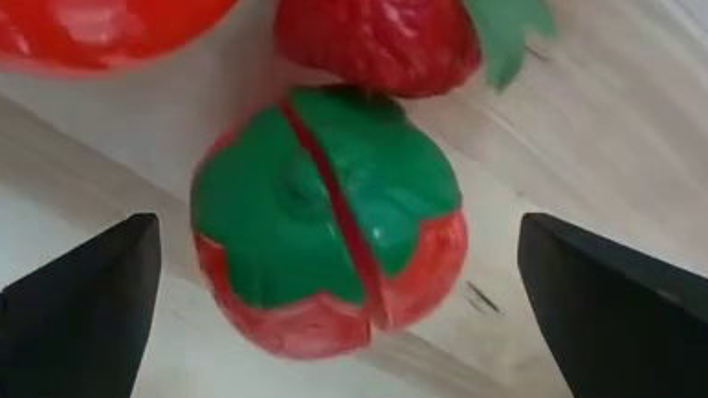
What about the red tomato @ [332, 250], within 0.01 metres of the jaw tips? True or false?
False.
